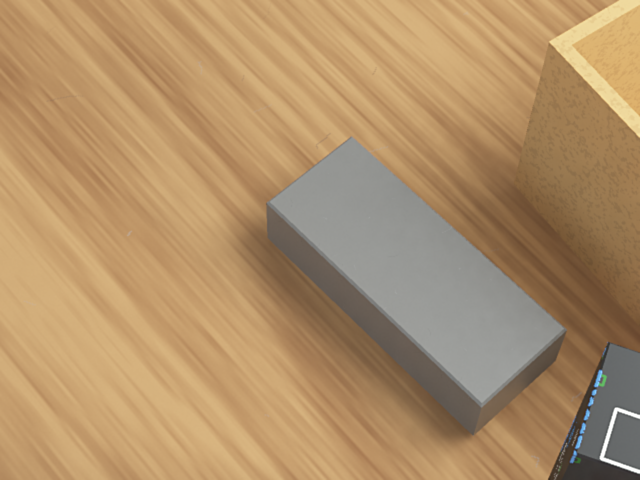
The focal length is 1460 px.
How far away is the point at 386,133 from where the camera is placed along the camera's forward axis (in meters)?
0.76

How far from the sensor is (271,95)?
0.77m

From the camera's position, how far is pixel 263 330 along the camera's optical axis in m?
0.70

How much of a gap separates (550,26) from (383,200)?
16.7 cm

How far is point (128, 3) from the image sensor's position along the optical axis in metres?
0.80

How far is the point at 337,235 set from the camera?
68.7 centimetres

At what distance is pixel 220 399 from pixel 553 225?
188mm

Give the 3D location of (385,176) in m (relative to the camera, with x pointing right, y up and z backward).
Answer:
(0.032, 0.031, -0.703)

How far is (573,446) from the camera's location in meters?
0.50

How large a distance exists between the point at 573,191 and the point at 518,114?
86 mm

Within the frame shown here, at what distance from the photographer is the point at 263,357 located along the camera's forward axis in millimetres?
696

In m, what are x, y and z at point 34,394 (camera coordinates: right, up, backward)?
(-0.134, -0.072, -0.686)

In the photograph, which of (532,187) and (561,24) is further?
(561,24)

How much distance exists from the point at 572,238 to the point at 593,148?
0.250ft

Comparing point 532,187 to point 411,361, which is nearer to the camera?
point 411,361

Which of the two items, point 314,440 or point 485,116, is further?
point 485,116

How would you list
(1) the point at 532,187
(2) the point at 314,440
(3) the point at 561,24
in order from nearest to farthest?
(2) the point at 314,440, (1) the point at 532,187, (3) the point at 561,24

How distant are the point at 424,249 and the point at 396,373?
0.06m

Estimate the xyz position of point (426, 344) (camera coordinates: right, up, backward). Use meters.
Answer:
(0.048, -0.047, -0.660)

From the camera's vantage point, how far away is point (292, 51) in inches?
30.85

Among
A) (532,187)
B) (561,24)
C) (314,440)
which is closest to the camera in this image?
(314,440)

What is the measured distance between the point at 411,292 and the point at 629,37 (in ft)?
0.51

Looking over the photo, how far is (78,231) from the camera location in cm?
72.8
